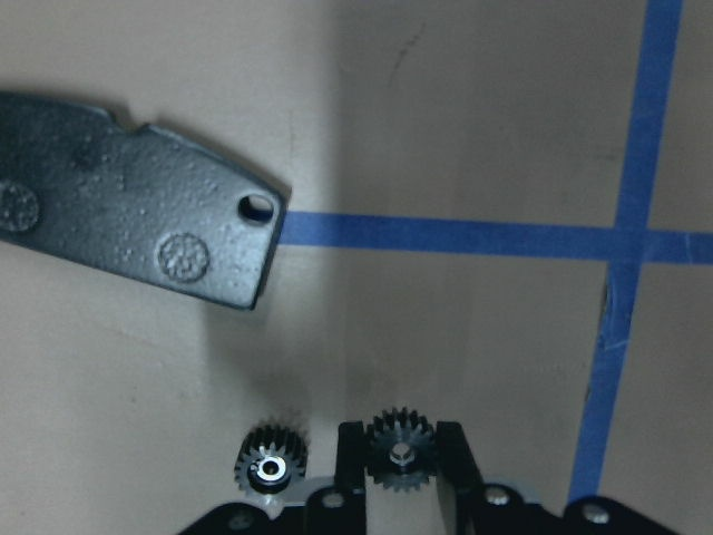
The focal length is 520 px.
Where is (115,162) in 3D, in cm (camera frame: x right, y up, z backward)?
(-6.4, 2.8, -13.5)

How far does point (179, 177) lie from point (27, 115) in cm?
4.1

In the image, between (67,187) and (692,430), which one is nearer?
(67,187)

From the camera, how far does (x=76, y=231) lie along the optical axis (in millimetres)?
139

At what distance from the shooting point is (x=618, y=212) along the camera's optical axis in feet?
0.506

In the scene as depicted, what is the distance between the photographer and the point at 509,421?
169 mm

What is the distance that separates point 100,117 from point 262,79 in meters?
0.043

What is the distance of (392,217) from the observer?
0.497 feet

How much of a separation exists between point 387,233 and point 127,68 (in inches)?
3.30

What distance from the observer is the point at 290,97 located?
142 millimetres

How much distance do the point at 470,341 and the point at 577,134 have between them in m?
0.069

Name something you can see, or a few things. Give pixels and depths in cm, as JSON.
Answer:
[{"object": "small black bearing gear", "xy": [400, 449], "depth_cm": 14.6}, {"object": "flat black plate", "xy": [135, 229], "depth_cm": 13.9}]

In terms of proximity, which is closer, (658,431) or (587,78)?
(587,78)

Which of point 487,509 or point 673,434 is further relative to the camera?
point 673,434

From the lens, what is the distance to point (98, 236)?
0.457ft

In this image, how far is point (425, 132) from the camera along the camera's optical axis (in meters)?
0.146

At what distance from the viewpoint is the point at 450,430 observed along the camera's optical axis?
0.142 meters

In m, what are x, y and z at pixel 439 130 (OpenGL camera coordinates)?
(0.023, 0.039, -0.146)
